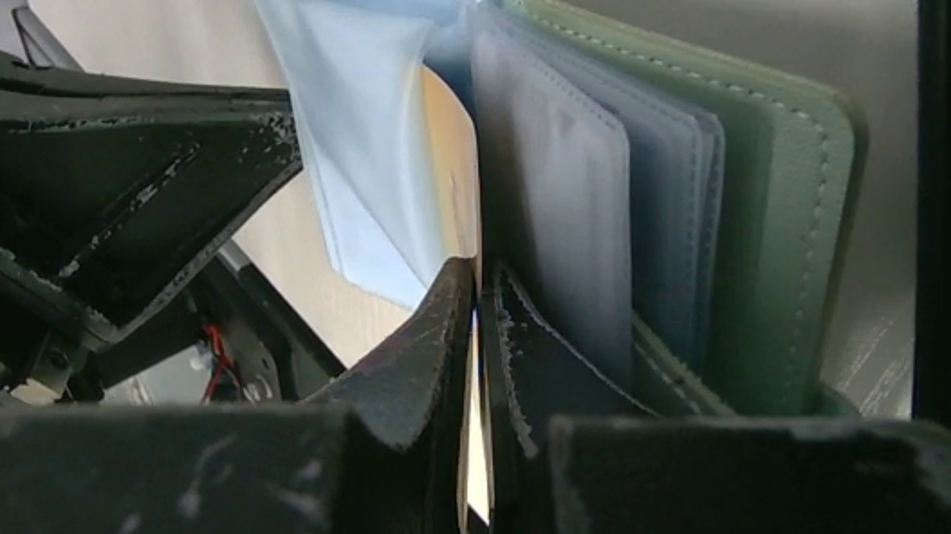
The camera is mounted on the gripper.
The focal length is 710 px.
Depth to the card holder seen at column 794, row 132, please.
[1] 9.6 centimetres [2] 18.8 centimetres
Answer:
[1]
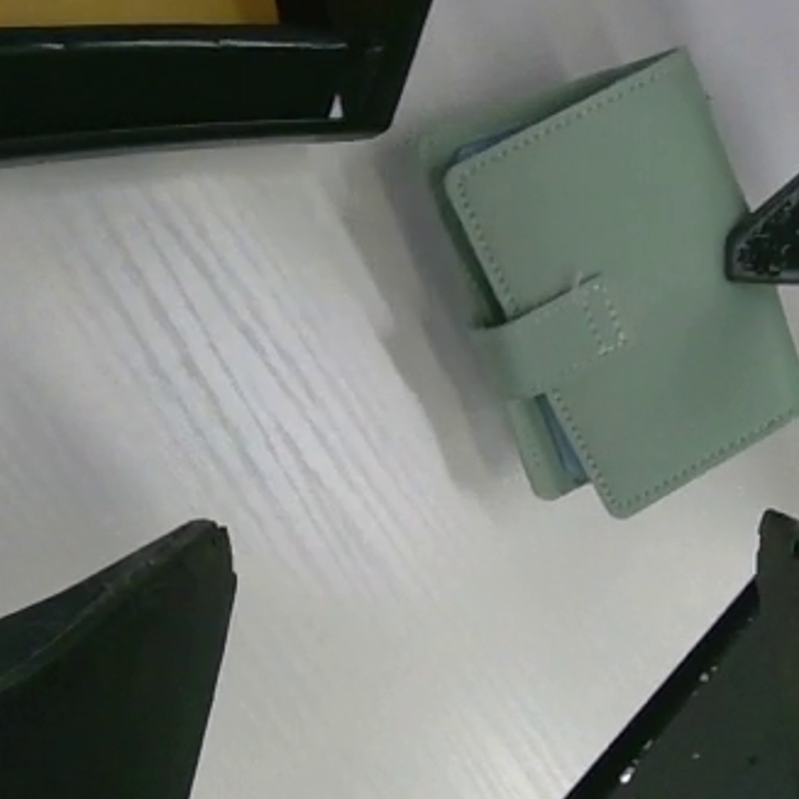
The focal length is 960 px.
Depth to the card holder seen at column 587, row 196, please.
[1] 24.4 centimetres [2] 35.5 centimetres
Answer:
[1]
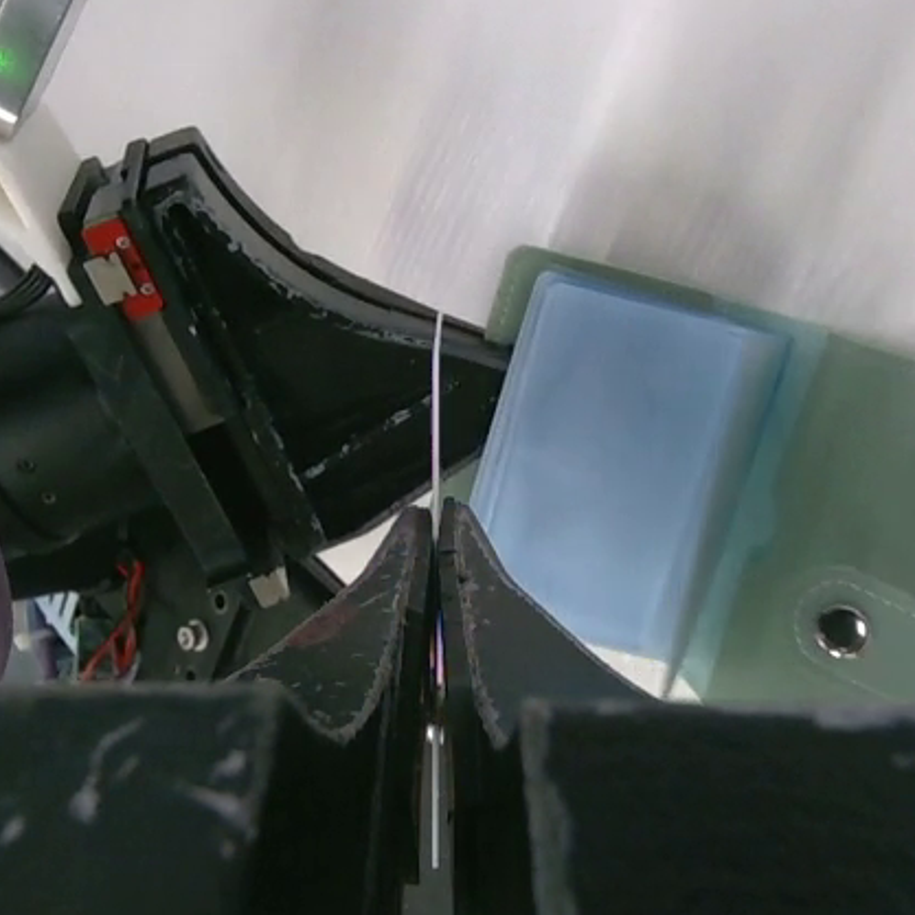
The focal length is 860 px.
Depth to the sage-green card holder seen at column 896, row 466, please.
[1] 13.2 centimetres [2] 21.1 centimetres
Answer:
[2]
